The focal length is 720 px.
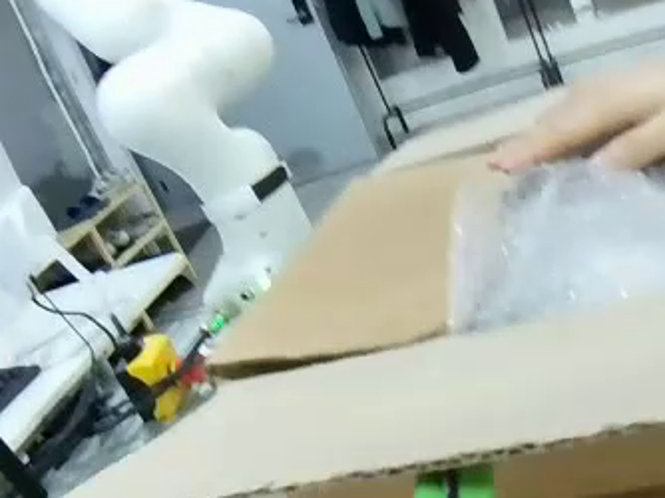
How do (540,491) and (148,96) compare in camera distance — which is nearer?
(540,491)

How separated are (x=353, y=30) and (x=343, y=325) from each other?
382.6 cm

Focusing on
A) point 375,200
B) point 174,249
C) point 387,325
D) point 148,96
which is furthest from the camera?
point 174,249

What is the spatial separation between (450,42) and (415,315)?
3.751m

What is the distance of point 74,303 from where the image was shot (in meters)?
1.241

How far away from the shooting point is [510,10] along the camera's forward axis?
12.457 feet

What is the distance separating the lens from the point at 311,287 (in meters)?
0.369

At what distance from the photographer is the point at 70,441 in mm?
844

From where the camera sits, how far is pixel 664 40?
3.589 m

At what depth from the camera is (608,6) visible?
3.614 meters

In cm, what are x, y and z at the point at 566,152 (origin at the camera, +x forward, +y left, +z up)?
(41.7, -14.0, 6.0)

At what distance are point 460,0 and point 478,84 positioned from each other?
526 mm

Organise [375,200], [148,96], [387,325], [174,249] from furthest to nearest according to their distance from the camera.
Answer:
[174,249] → [148,96] → [375,200] → [387,325]

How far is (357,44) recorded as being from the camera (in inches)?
156.43

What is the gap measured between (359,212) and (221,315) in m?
0.493

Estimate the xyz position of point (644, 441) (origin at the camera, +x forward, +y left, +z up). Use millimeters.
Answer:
(272, -129, -80)

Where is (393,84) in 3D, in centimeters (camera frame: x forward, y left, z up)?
(425.0, -35.1, 99.2)

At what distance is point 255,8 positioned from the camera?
393.4 cm

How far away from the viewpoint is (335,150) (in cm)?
423.4

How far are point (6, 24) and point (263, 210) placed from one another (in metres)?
2.985

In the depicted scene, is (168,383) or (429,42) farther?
(429,42)

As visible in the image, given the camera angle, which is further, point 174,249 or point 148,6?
point 174,249

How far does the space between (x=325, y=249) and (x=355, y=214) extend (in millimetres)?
50
